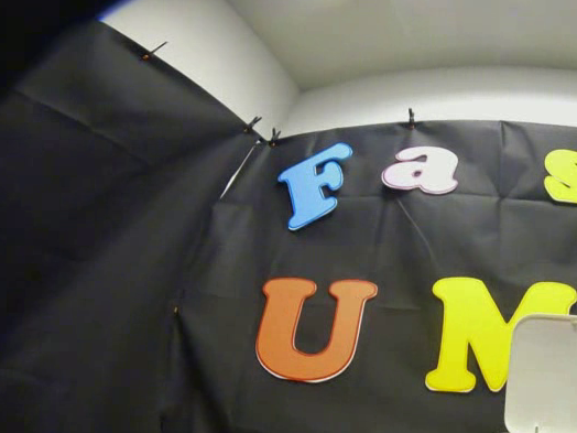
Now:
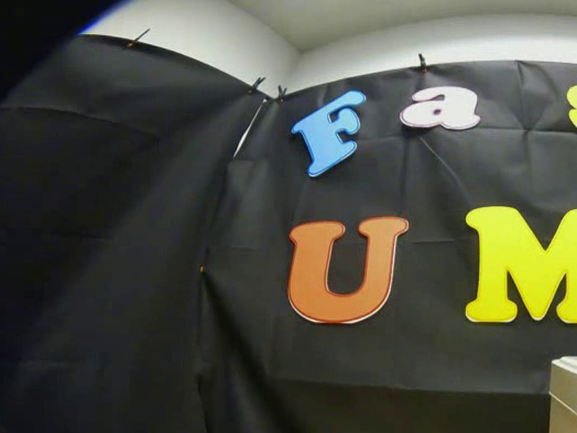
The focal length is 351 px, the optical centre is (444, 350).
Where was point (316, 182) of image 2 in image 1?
[294, 236]
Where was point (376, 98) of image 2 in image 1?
[361, 153]
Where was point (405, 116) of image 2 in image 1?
[387, 175]
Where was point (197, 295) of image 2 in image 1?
[169, 335]
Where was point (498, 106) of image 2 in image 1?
[476, 170]
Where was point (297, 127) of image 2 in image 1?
[284, 175]
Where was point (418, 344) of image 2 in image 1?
[376, 407]
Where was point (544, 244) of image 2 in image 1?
[506, 316]
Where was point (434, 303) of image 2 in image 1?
[395, 369]
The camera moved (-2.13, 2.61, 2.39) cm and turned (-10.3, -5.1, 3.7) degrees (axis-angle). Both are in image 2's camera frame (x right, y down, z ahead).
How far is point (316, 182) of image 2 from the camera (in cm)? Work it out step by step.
Same point in image 1: (294, 236)
Lens distortion: too large to triangulate
Depth ≈ 77.7 cm
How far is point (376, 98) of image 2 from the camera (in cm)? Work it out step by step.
Same point in image 1: (361, 153)
Lens distortion: too large to triangulate
Depth ≈ 77.7 cm
